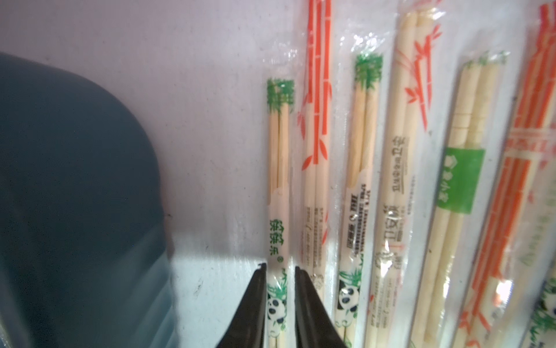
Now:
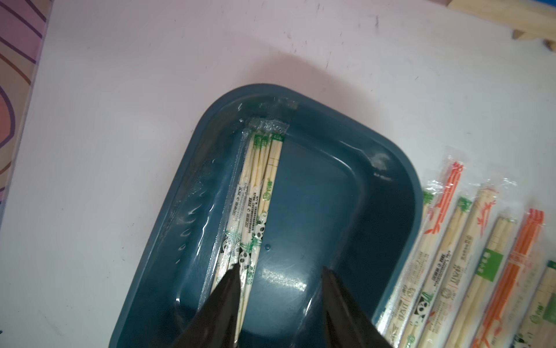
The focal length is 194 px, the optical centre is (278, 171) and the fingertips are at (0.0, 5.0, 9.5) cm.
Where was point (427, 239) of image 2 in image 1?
[310, 179]
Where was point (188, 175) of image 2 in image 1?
out of view
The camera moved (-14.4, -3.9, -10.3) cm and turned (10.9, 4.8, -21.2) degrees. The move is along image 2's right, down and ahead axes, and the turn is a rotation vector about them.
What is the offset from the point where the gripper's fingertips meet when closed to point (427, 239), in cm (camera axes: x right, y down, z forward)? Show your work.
In image 1: (310, 179)
Lens distortion: small
With the camera's turn undone = (310, 179) rotated by (-10.9, -4.8, 21.2) degrees = (283, 224)
Parallax in x = 283 - 427 = -144 px
Pixels from centre = 283 - 278 = 5 px
Depth = (focal length * move right - pixels from centre * move ahead) / parallax = (194 * (-14.4) - 5 * (-10.3)) / (-144) = (-2793.6 - (-51.5)) / (-144) = -2742.1 / (-144) = 19.0 cm
Right of the camera ≈ 14.6 cm
Down from the camera ≈ 6.3 cm
Offset = (right, down, depth) - fingertips = (14.6, 6.3, 19.0) - (0.0, 5.0, 9.5) = (14.6, 1.3, 9.5) cm
Between the fingers? no
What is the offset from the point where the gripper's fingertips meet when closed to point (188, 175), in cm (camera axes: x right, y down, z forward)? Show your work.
In image 1: out of view, so can't triangulate
Depth by eye ≈ 13.9 cm
Right of the camera = (x - centre x) * depth / focal length = (188 - 278) * 13.9 / 194 = -6.4 cm
Down from the camera = (y - centre y) * depth / focal length = (175 - 171) * 13.9 / 194 = 0.3 cm
Offset = (right, down, depth) - fingertips = (-6.4, 0.3, 13.9) - (0.0, 5.0, 9.5) = (-6.4, -4.7, 4.4) cm
Between the fingers? no
